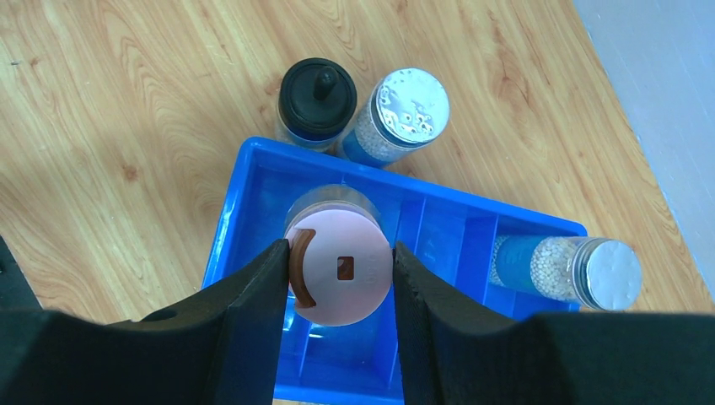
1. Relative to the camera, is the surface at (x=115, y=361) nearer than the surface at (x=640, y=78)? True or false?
True
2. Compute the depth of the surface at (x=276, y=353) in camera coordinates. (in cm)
11.9 centimetres
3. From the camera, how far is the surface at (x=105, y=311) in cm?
33.3 centimetres
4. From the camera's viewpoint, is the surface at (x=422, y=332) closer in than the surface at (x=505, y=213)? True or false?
True
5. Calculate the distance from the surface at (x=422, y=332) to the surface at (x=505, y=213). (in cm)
29.8 centimetres
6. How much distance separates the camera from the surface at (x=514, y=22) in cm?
46.6 centimetres
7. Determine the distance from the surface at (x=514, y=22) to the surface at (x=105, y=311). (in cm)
56.7 centimetres
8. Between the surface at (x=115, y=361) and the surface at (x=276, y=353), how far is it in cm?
7.8 centimetres
